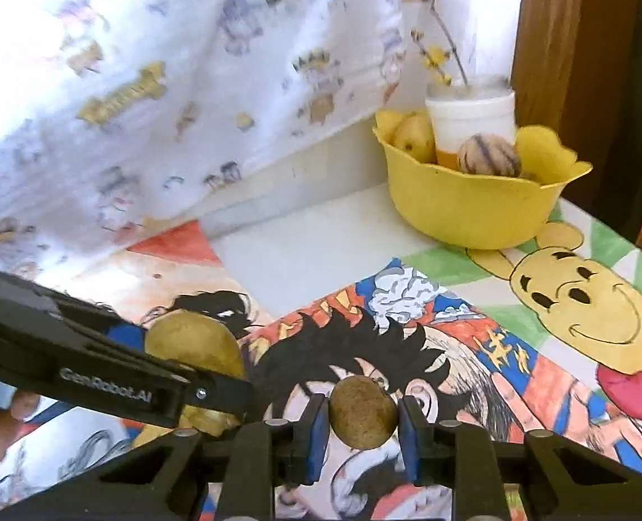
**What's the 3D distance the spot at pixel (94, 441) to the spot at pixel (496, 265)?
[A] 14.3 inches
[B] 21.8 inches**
[A]

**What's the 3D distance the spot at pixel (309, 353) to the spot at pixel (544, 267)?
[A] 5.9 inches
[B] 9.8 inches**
[B]

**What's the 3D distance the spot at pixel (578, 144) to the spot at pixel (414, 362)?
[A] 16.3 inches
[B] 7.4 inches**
[A]

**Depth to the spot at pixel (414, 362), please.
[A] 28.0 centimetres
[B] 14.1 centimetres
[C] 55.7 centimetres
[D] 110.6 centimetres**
[A]

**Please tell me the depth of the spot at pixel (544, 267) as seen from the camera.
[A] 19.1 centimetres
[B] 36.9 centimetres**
[B]

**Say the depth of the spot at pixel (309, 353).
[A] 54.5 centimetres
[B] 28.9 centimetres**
[B]

